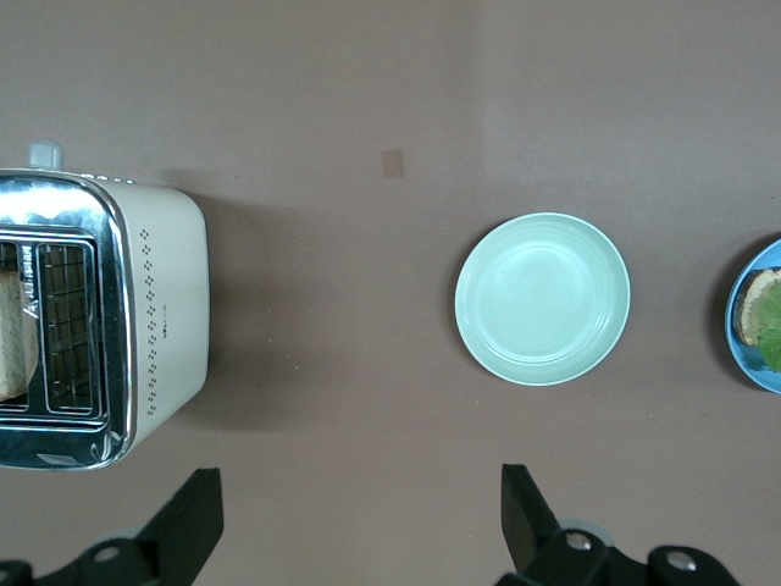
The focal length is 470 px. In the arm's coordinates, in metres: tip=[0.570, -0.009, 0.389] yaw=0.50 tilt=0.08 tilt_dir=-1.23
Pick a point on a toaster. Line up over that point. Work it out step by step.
Toaster: at (104, 261)
Where the gripper would land: (390, 293)
Error right in the picture ≈ -0.219 m
Error up in the picture ≈ 0.058 m
Picture right, in the arm's axes = (cos(yaw), sin(yaw)) = (cos(0.50), sin(0.50)) = (0.878, 0.479)
Picture up, in the arm's axes = (-sin(yaw), cos(yaw)) = (-0.479, 0.878)
Move = error right × picture right + error up × picture up = -0.219 × (0.878, 0.479) + 0.058 × (-0.479, 0.878) = (-0.220, -0.054) m
Goal = tip + move = (0.570, -0.009) + (-0.220, -0.054) = (0.350, -0.063) m
Length of the move = √((-0.220)² + (-0.054)²) = 0.227 m
Lined up before the move (within 0.02 m)? 0.227 ≥ 0.02, so no
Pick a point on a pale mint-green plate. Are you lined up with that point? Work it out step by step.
Pale mint-green plate: at (543, 283)
Where the gripper would land: (390, 293)
Error right in the picture ≈ 0.178 m
Error up in the picture ≈ 0.010 m
Picture right, in the arm's axes = (cos(yaw), sin(yaw)) = (cos(0.50), sin(0.50)) = (0.878, 0.479)
Picture up, in the arm's axes = (-sin(yaw), cos(yaw)) = (-0.479, 0.878)
Move = error right × picture right + error up × picture up = 0.178 × (0.878, 0.479) + 0.010 × (-0.479, 0.878) = (0.151, 0.094) m
Goal = tip + move = (0.570, -0.009) + (0.151, 0.094) = (0.721, 0.085) m
Length of the move = √(0.151² + 0.094²) = 0.178 m
Lined up (within 0.02 m)? 0.178 ≥ 0.02, so no
